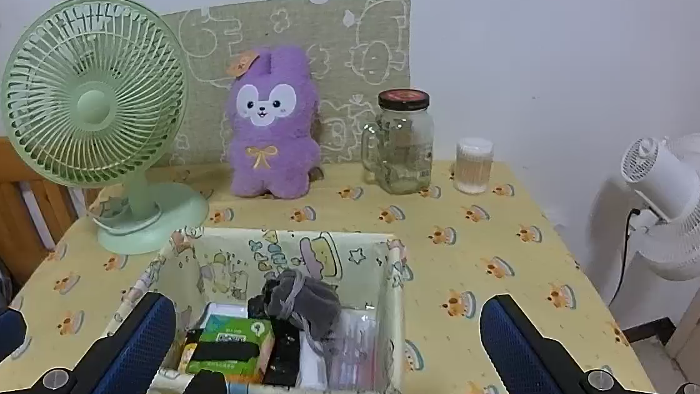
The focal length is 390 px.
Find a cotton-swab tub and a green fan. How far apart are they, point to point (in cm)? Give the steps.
Cotton-swab tub: at (474, 164), depth ≈ 53.2 cm
Green fan: at (98, 111), depth ≈ 33.4 cm
Gap in the image plane ≈ 44.6 cm
Depth gap = 53.2 - 33.4 = 19.8 cm
Total distance = sqrt(gap in the image plane^2 + depth gap^2) = sqrt(44.6^2 + 19.8^2) = 48.8 cm
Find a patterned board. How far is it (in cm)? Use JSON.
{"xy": [367, 35], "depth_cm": 56.9}
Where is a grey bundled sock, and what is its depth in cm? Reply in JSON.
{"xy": [295, 301], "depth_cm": 27.8}
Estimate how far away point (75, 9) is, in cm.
29.3
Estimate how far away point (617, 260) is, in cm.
58.9
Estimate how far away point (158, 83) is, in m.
0.38
